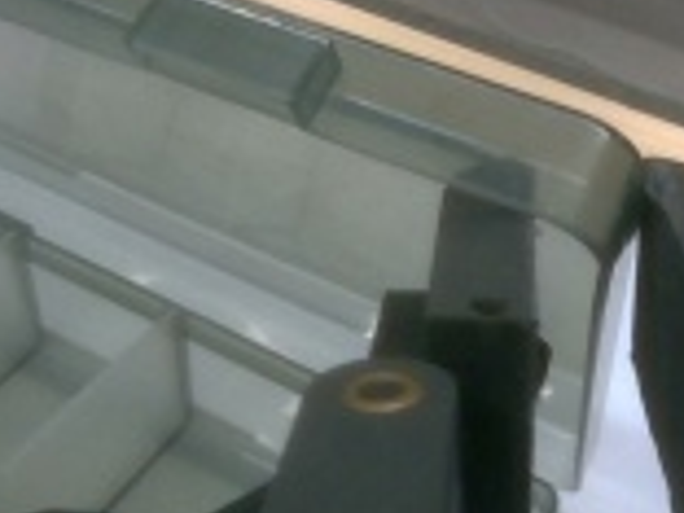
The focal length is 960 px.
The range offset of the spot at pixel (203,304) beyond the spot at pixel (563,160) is 14.0 centimeters.
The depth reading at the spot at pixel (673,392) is 8.1 centimeters.
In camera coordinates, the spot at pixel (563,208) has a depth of 8.9 centimeters.
